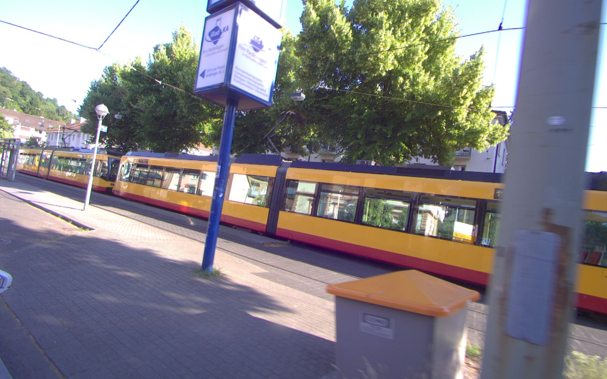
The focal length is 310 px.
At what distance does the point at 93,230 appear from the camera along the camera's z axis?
327 inches

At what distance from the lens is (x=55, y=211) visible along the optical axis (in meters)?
10.6

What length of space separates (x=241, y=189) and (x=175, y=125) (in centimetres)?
1438

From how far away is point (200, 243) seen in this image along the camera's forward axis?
9617 mm

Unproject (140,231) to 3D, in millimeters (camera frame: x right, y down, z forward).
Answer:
(-4882, 942, 9271)

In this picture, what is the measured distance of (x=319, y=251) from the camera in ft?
39.5

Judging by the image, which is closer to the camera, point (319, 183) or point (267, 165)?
point (319, 183)

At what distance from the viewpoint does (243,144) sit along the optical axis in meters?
21.3

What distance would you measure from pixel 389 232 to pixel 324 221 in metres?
2.39

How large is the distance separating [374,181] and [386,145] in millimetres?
7036

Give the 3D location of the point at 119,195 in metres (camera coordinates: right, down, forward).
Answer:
(-12.38, -0.17, 20.88)

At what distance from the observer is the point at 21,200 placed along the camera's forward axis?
12.7 m

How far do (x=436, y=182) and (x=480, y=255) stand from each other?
7.62 ft

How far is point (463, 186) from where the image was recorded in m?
9.00

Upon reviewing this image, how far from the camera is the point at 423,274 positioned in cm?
1040

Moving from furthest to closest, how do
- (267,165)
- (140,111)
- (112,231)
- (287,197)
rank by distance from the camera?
(140,111)
(267,165)
(287,197)
(112,231)

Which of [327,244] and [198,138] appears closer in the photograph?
[327,244]

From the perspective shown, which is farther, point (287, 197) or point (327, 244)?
point (287, 197)

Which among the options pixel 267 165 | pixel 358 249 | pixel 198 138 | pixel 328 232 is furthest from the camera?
pixel 198 138

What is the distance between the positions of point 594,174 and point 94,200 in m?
21.4

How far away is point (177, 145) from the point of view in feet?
92.6

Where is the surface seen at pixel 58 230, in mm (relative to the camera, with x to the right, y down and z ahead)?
(-6284, 803, 7947)

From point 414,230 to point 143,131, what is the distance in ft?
86.9
